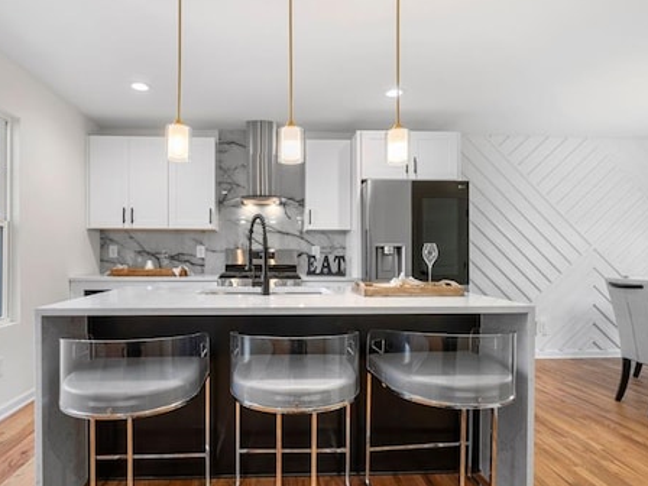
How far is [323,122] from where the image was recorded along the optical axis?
13.0 feet

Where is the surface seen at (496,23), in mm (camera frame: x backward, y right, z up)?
(-2359, 928, 1194)

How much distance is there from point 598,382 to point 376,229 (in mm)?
2251

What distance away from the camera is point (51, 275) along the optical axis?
3.04 m

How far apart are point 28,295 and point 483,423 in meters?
3.00

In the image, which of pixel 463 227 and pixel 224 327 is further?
pixel 463 227

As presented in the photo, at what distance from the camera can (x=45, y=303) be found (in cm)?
293

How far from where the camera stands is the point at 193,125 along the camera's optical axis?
395 centimetres

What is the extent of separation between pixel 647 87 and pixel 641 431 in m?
2.48

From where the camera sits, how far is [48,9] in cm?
202

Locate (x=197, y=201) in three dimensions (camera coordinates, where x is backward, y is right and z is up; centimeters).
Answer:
(-385, -123, 40)

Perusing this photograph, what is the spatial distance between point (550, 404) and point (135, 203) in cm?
384

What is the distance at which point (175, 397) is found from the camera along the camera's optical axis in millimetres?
1354

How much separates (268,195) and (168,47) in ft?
5.53

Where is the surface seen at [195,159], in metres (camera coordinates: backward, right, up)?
(-3.84, -1.24, 0.80)

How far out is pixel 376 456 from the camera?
2.01m

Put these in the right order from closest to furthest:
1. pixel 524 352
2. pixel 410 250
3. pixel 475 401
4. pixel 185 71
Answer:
pixel 475 401
pixel 524 352
pixel 185 71
pixel 410 250

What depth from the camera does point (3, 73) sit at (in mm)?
2502

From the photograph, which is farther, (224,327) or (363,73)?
(363,73)

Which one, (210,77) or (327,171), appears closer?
(210,77)

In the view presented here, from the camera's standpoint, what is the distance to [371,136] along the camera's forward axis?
3.83m

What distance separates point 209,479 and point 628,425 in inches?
103

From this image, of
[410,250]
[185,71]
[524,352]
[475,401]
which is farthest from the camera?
[410,250]
